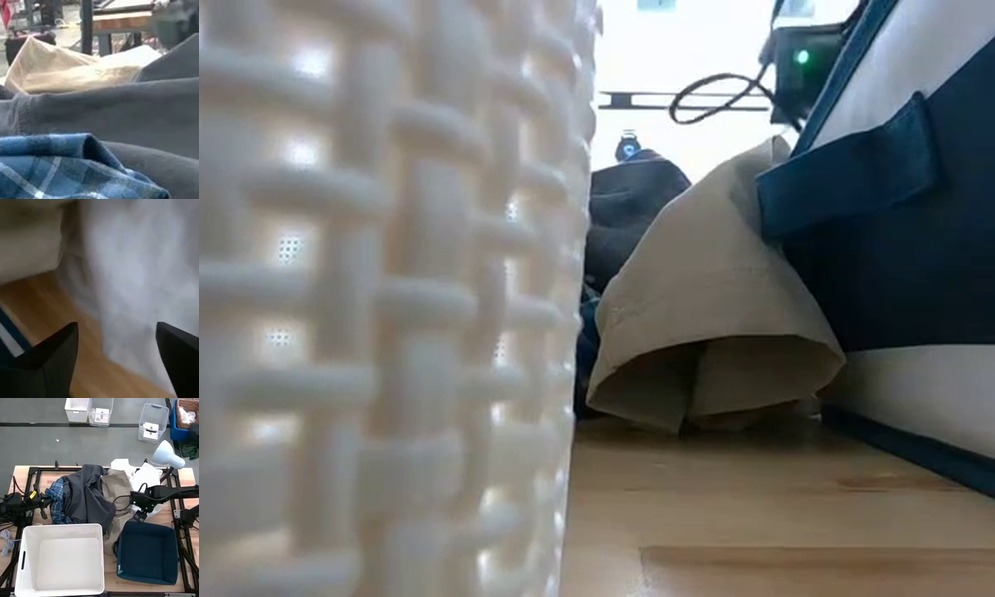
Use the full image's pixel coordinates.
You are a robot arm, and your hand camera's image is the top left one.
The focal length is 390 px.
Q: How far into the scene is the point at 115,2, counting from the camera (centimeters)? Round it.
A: 214 centimeters
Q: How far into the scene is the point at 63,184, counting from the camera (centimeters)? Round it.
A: 9 centimeters
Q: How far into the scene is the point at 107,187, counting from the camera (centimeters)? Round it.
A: 9 centimeters
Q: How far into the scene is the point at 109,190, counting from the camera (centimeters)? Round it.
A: 9 centimeters
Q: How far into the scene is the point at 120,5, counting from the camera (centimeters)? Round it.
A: 208 centimeters
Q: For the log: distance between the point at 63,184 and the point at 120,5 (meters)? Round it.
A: 2.05 meters
